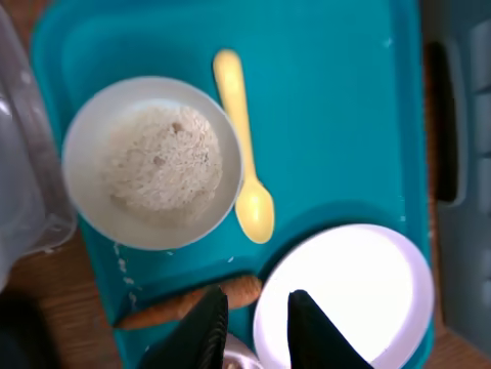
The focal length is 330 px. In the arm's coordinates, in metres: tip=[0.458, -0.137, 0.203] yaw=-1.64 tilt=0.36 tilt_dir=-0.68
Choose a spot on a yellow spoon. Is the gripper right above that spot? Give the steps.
Yellow spoon: at (254, 204)
Spot straight below the gripper: (209, 192)
Offset right in the picture: about 0.038 m
Offset up in the picture: about -0.012 m
Picture right, in the arm's axes = (cos(yaw), sin(yaw)) = (cos(-1.64), sin(-1.64)) = (-0.069, -0.998)
Picture up, in the arm's axes = (-sin(yaw), cos(yaw)) = (0.998, -0.069)
Move = offset right * picture right + offset up * picture up = 0.038 * (-0.069, -0.998) + (-0.012) * (0.998, -0.069) = (-0.015, -0.037) m
New position = tip + move = (0.458, -0.137) + (-0.015, -0.037) = (0.443, -0.174) m
Distance to move = sqrt((-0.015)^2 + (-0.037)^2) = 0.040 m
Lined up (within 0.02 m)? 0.040 >= 0.02, so no
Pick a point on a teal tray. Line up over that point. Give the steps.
Teal tray: at (329, 52)
Spot straight below the gripper: (209, 192)
Offset right in the picture: about 0.105 m
Offset up in the picture: about 0.117 m
Picture right, in the arm's axes = (cos(yaw), sin(yaw)) = (cos(-1.64), sin(-1.64)) = (-0.069, -0.998)
Picture up, in the arm's axes = (-sin(yaw), cos(yaw)) = (0.998, -0.069)
Move = offset right * picture right + offset up * picture up = 0.105 * (-0.069, -0.998) + 0.117 * (0.998, -0.069) = (0.110, -0.113) m
New position = tip + move = (0.458, -0.137) + (0.110, -0.113) = (0.568, -0.250) m
Distance to move = sqrt(0.110^2 + (-0.113)^2) = 0.158 m
Lined up already (within 0.02 m)? 0.158 >= 0.02, so no
